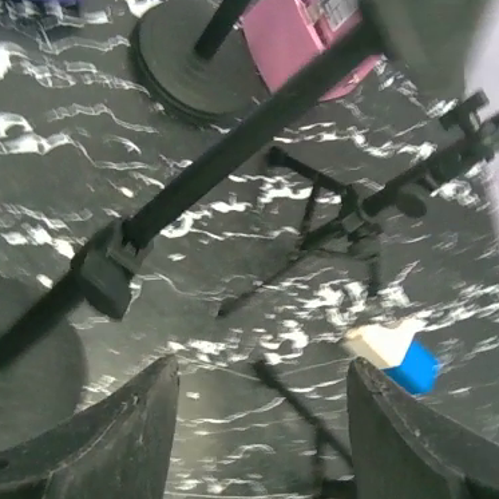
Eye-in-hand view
Which side of the blue-and-white block at (392,348) would you tap to send it away from the middle of the picture, left or right?
Answer: left
Should a centred tool travel away from or towards the right side of the frame to grab the blue-and-white block at (392,348)?
Answer: towards
